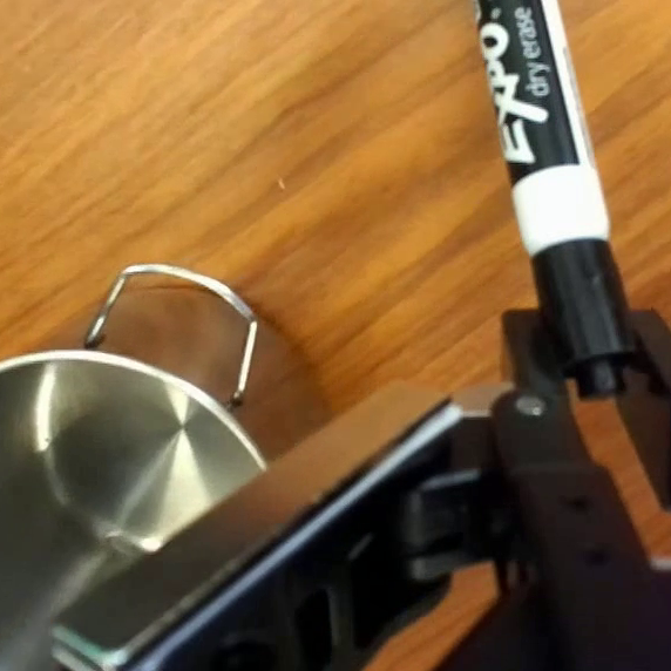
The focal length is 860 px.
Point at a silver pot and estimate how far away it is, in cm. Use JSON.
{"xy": [76, 449], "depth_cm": 26.3}
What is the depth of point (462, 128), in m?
0.24
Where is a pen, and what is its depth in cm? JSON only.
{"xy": [520, 25], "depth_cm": 16.7}
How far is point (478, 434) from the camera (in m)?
0.12
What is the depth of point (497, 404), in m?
0.13
